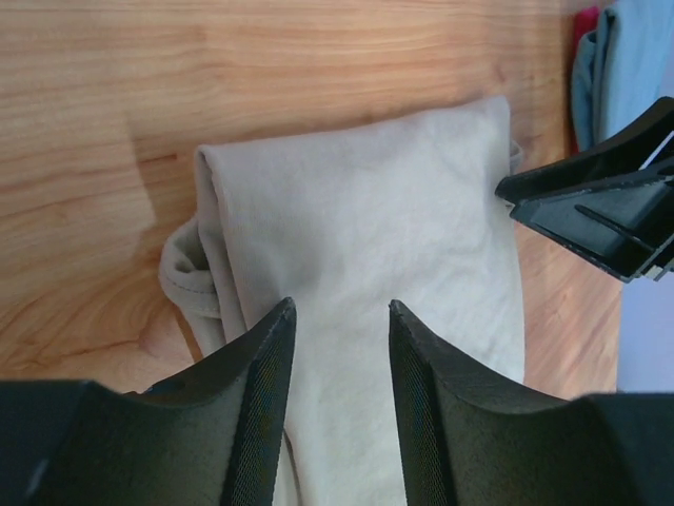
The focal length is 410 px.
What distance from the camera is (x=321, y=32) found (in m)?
0.180

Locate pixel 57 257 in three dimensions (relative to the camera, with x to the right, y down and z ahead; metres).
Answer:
(-0.086, 0.001, 0.122)

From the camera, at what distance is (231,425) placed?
66 mm

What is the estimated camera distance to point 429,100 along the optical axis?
0.788 feet

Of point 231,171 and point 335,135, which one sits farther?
point 335,135

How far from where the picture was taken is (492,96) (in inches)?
10.41

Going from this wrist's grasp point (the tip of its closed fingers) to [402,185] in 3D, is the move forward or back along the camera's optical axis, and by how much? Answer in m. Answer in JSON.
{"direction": "forward", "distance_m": 0.051}

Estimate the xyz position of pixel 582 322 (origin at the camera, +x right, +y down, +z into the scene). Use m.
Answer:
(0.309, 0.085, 0.526)

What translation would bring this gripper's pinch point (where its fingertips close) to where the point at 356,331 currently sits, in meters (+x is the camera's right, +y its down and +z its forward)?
(0.007, 0.014, 0.038)

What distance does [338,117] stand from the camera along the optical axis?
0.632 ft

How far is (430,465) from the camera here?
79 mm

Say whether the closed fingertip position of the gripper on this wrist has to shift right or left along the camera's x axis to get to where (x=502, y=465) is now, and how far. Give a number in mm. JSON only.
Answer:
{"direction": "right", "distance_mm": 21}

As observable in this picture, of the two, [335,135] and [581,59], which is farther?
[581,59]

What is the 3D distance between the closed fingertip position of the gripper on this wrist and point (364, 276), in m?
0.041

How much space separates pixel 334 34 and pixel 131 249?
12.8cm

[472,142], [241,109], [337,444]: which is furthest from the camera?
[472,142]

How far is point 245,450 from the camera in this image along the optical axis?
0.249ft

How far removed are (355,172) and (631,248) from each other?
18.1cm

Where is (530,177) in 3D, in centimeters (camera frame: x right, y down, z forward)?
(12.3, -5.2, 26.9)

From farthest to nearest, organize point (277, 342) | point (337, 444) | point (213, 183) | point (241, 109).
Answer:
point (337, 444) > point (241, 109) > point (213, 183) > point (277, 342)

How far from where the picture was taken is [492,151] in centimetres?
25.6

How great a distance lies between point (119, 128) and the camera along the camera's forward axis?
12.9 cm

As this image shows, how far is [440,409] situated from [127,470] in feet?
0.159

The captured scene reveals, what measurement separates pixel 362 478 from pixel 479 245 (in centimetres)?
14.9

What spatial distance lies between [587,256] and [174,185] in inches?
9.28

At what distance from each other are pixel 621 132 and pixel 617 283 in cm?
46.2

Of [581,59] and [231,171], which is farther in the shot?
[581,59]
